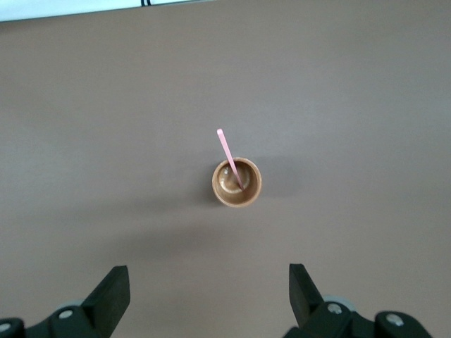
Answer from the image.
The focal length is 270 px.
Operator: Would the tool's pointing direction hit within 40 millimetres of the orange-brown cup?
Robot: Yes.
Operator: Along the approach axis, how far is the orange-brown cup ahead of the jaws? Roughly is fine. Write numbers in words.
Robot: Three hundred ninety-seven millimetres.
